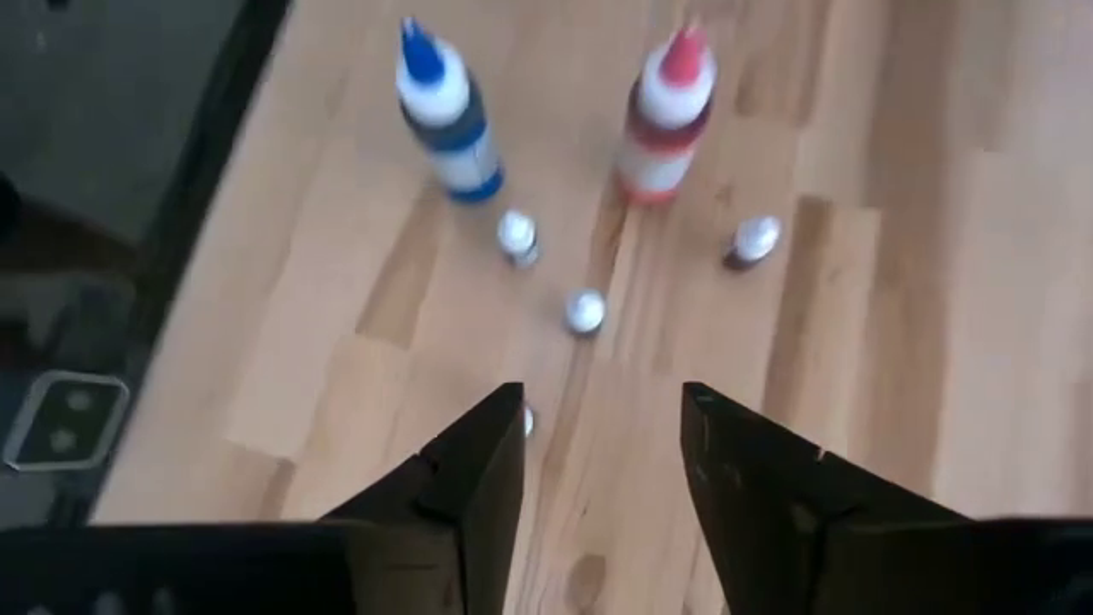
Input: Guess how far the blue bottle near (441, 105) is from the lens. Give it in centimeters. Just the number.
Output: 21.6
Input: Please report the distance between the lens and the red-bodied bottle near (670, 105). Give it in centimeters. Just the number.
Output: 21.0
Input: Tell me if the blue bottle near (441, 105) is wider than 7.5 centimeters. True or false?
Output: False
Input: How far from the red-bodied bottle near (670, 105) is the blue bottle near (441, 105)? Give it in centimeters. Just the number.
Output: 8.9
